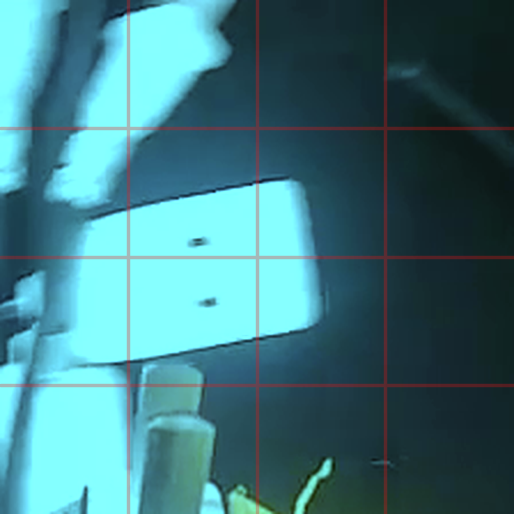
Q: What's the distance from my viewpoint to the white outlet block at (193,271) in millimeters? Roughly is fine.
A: 212
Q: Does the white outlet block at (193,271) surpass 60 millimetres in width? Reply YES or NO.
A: NO
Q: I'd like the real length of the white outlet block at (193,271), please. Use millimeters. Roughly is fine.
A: 52
